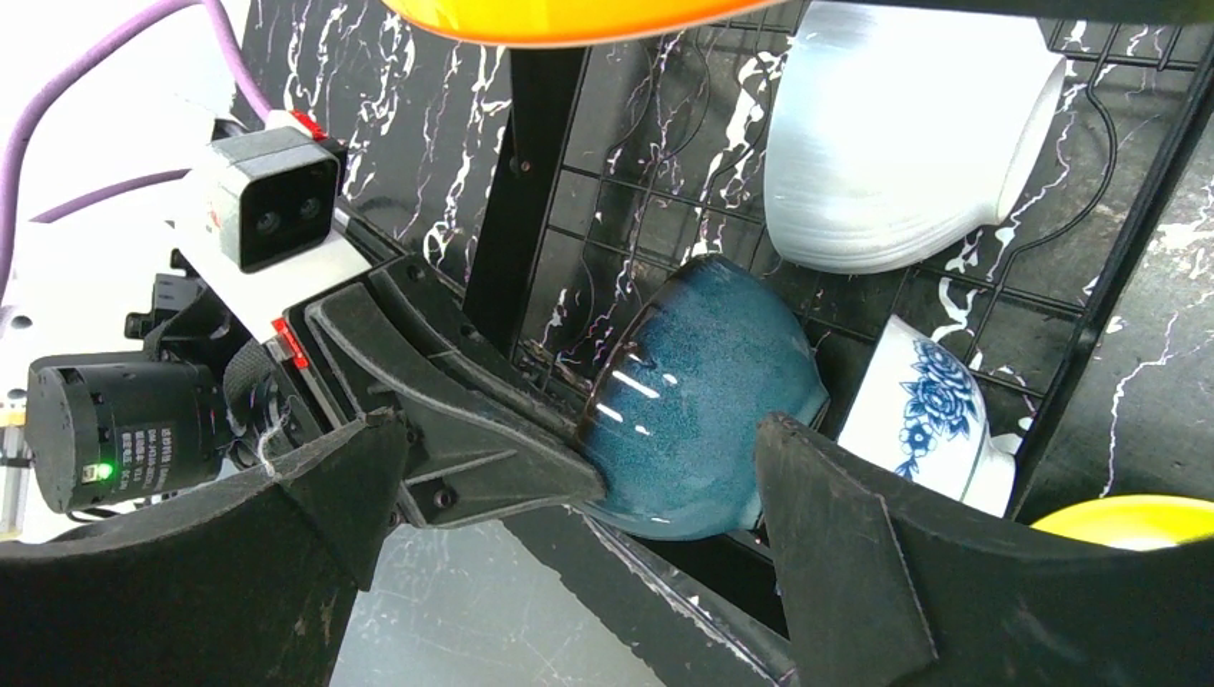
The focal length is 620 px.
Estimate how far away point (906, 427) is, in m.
0.194
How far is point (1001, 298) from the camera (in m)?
0.269
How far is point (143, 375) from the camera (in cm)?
25.1
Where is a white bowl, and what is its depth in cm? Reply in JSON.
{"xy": [921, 89], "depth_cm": 17.9}
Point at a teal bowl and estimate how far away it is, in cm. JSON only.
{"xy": [710, 364], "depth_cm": 21.0}
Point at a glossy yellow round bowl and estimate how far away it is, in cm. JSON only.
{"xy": [1140, 523], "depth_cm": 21.0}
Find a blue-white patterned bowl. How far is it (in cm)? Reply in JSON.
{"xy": [916, 432], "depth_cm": 19.4}
